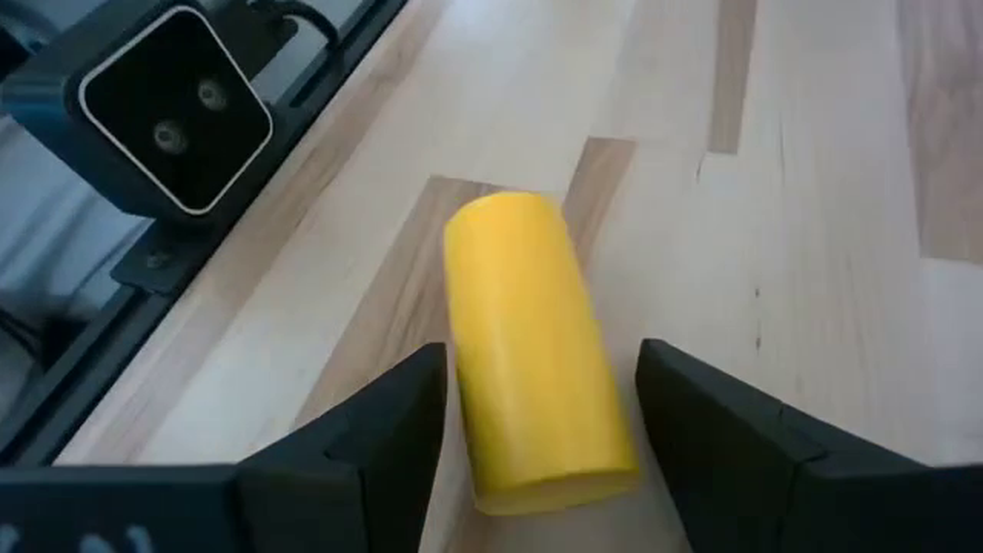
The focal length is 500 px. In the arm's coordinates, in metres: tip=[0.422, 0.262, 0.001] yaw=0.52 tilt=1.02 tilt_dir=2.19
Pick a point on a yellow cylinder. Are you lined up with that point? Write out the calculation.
Yellow cylinder: pixel (550, 452)
Spot straight below the gripper: (546, 363)
Error right in the picture: about 0.001 m
Error up in the picture: about -0.026 m
Picture right, in the arm's axes = (cos(yaw), sin(yaw)) = (cos(0.52), sin(0.52)) = (0.868, 0.497)
Picture up, in the arm's axes = (-sin(yaw), cos(yaw)) = (-0.497, 0.868)
Move = error right * picture right + error up * picture up = 0.001 * (0.868, 0.497) + (-0.026) * (-0.497, 0.868) = (0.014, -0.022) m
Goal = tip + move = (0.422, 0.262) + (0.014, -0.022) = (0.436, 0.240) m
Length of the move = sqrt(0.014^2 + (-0.022)^2) = 0.026 m
Lined up (within 0.02 m)? 0.026 >= 0.02, so no
